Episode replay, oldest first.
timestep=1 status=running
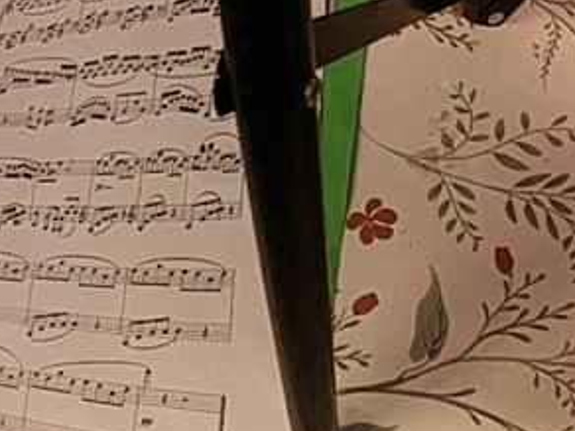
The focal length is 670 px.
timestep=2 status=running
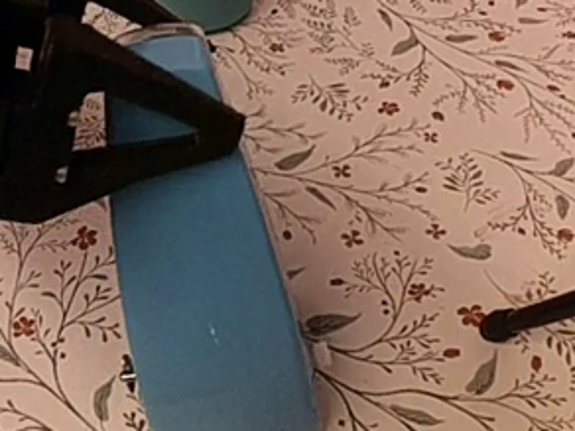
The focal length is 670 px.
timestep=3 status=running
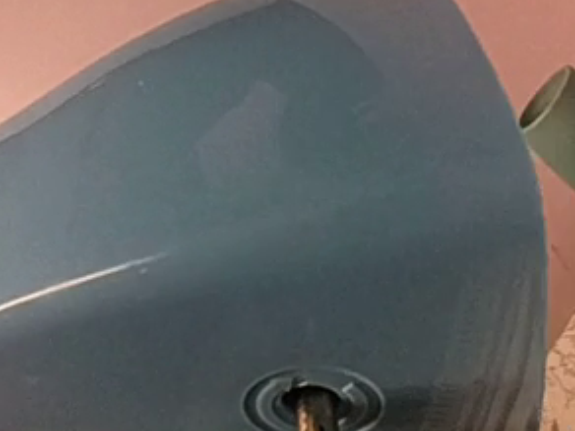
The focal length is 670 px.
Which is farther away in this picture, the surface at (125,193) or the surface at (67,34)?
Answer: the surface at (67,34)
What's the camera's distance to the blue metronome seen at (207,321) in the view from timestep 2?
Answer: 24.8 cm
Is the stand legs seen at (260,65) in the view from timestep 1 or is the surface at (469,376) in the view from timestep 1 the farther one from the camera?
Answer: the surface at (469,376) in the view from timestep 1
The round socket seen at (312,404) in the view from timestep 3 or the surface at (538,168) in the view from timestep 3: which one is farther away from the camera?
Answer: the surface at (538,168) in the view from timestep 3
